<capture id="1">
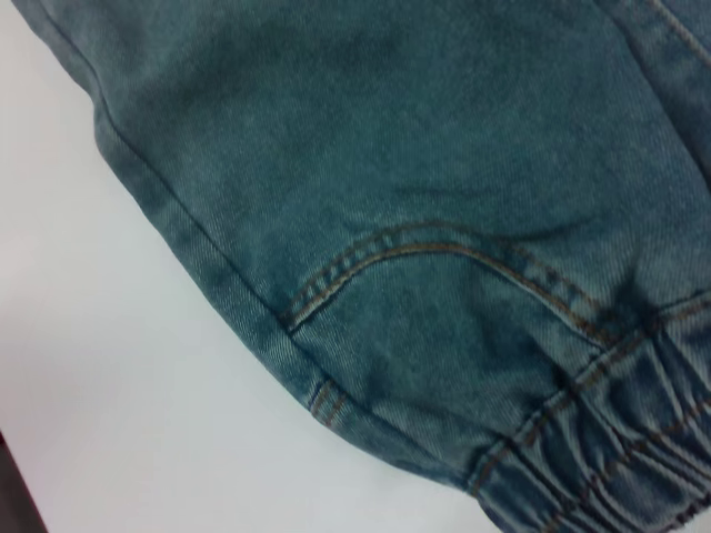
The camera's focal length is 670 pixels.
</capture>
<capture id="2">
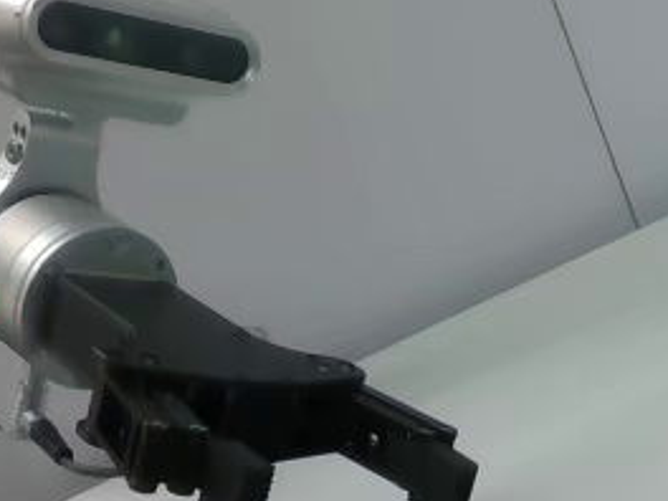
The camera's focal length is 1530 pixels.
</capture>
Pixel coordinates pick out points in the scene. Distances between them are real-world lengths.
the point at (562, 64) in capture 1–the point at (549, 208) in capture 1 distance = 53mm
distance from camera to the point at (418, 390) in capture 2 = 798mm
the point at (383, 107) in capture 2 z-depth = 887mm
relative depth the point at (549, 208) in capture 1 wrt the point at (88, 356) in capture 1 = -37mm
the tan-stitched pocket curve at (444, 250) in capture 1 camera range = 244mm
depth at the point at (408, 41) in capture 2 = 883mm
